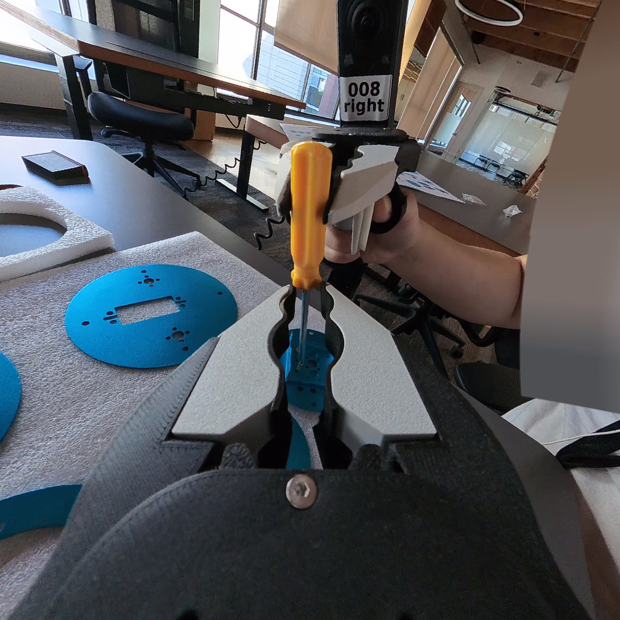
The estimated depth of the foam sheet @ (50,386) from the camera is 15.2 cm.
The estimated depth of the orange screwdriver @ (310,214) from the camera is 11.6 cm.
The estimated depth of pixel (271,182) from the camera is 265.0 cm.
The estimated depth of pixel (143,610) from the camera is 3.8 cm.
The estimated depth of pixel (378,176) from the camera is 13.3 cm.
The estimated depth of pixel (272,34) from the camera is 357.5 cm.
